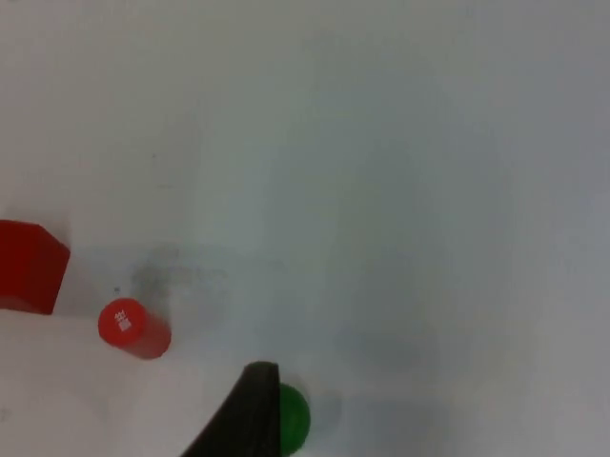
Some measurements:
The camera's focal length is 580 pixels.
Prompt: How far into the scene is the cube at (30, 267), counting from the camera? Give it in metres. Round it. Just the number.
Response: 0.38

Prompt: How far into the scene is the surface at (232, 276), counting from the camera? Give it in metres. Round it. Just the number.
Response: 0.42

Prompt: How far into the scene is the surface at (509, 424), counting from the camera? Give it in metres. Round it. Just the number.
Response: 0.38

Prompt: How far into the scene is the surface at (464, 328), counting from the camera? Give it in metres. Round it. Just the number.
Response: 0.40

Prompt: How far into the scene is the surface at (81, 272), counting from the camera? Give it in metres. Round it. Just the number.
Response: 0.42

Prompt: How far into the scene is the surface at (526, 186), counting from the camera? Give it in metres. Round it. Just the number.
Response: 0.44

